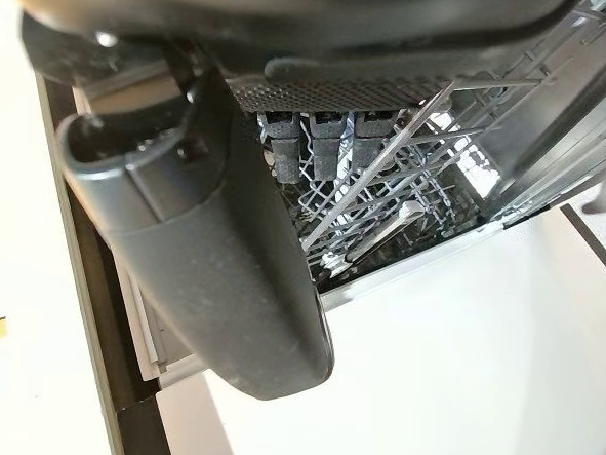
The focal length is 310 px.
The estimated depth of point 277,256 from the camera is 6.1 centimetres.
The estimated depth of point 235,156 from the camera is 5.1 centimetres.
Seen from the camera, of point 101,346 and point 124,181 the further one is point 101,346.
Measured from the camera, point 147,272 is 5.2 centimetres away.
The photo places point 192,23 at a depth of 4.5 centimetres.
